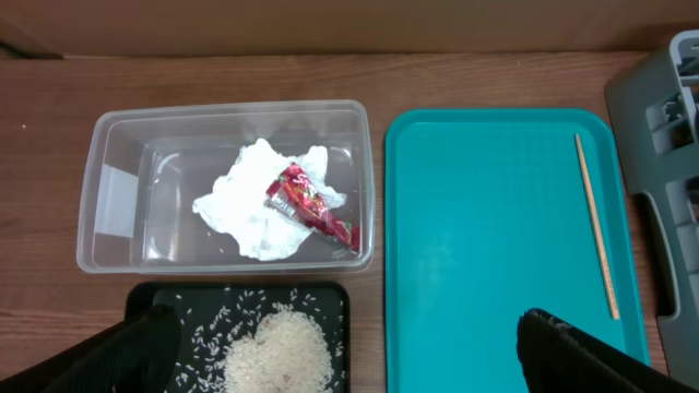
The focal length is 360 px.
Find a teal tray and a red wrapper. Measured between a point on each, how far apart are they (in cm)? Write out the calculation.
Teal tray: at (492, 250), depth ≈ 45.7 cm
Red wrapper: at (295, 198), depth ≈ 42.7 cm
Gap in the image plane ≈ 25.8 cm
Depth gap = 45.7 - 42.7 = 3.0 cm
Total distance = sqrt(gap in the image plane^2 + depth gap^2) = sqrt(25.8^2 + 3.0^2) = 26.0 cm
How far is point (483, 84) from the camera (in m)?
0.512
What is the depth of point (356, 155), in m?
0.486
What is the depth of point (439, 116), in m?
0.494
